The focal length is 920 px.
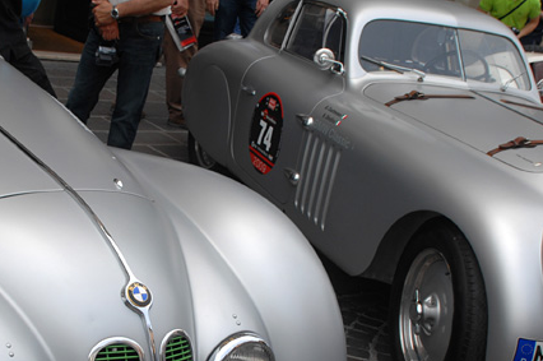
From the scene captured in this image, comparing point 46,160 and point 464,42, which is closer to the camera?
point 46,160

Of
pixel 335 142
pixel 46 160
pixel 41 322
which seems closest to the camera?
pixel 41 322

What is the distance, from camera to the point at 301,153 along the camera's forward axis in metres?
4.73

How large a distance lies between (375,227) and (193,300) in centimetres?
172

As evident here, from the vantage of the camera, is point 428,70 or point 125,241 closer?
point 125,241

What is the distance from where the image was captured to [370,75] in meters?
4.85

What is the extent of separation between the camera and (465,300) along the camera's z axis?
3.48 m

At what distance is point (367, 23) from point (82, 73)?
1.61m

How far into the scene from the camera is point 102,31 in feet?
16.3

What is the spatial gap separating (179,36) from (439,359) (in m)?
3.15

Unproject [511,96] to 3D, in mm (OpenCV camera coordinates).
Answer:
(1258, -435, 5058)

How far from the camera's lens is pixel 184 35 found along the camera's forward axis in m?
6.09

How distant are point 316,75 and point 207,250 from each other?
98.6 inches

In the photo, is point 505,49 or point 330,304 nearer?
point 330,304

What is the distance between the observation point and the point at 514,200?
358 centimetres

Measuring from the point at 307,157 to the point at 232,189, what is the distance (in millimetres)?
1630

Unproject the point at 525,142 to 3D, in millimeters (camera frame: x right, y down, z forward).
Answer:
(1096, -159, 4147)

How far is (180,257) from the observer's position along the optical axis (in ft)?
8.39

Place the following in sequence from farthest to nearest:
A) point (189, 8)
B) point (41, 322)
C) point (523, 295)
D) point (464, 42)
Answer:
point (189, 8)
point (464, 42)
point (523, 295)
point (41, 322)

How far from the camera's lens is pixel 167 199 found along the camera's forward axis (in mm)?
2887

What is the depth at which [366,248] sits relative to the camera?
4114 millimetres

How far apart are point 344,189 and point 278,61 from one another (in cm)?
134

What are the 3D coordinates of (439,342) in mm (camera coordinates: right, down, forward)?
(664, 648, 3700)
